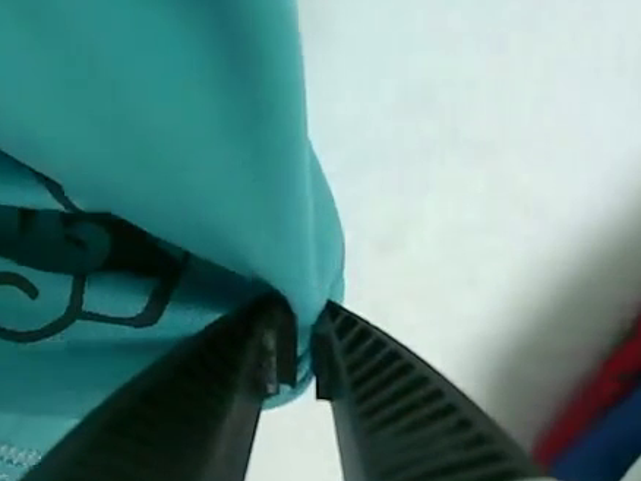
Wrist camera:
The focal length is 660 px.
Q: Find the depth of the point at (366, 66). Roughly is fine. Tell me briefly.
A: In this image, the depth of the point at (366, 66) is roughly 17 centimetres.
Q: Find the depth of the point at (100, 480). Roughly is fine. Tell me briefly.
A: In this image, the depth of the point at (100, 480) is roughly 8 centimetres.
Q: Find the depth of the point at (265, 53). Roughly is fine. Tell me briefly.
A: In this image, the depth of the point at (265, 53) is roughly 13 centimetres.
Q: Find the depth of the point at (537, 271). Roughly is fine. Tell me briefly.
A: In this image, the depth of the point at (537, 271) is roughly 19 centimetres.
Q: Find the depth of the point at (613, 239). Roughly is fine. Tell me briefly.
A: In this image, the depth of the point at (613, 239) is roughly 19 centimetres.
